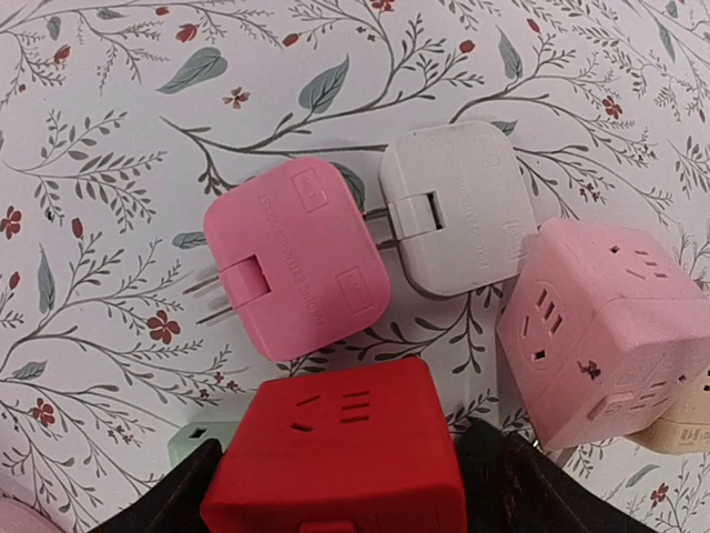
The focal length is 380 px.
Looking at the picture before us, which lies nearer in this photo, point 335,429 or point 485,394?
point 335,429

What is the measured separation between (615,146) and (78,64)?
0.949 ft

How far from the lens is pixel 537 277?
0.122 m

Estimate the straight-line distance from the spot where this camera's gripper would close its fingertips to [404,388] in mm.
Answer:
23

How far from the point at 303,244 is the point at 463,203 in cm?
6.2

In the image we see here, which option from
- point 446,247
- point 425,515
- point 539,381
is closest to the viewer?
point 425,515

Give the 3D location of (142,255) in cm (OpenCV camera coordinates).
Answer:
(-9.0, -0.4, 14.1)

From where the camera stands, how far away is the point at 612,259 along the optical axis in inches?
4.03

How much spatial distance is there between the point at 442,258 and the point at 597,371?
70 mm

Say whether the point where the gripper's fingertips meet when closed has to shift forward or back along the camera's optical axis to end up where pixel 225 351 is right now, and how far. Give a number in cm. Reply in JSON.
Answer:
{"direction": "forward", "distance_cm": 5.0}

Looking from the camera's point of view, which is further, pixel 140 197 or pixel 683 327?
pixel 140 197

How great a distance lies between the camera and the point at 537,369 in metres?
0.117

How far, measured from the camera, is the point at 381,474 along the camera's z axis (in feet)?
0.215

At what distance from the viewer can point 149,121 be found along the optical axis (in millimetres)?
144

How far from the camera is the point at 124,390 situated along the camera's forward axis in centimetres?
13.8

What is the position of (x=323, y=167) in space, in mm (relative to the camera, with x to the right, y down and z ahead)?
(-12, -34, 128)

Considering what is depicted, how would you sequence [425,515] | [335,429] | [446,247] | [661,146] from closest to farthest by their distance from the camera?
[425,515]
[335,429]
[446,247]
[661,146]

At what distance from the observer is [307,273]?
128mm

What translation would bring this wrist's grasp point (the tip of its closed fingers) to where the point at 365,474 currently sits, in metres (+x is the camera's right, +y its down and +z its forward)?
(0.001, -0.012, -0.027)

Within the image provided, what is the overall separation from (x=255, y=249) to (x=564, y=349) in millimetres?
108

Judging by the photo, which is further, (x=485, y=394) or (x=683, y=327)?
(x=485, y=394)

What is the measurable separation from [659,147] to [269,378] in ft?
0.819

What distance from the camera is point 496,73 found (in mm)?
161

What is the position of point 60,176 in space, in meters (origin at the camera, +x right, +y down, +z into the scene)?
(-0.140, -0.042, 0.138)

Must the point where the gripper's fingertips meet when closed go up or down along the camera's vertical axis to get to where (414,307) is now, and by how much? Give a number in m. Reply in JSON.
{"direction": "up", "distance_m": 0.036}

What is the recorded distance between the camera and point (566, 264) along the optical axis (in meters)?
0.106

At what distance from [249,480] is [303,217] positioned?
85 mm
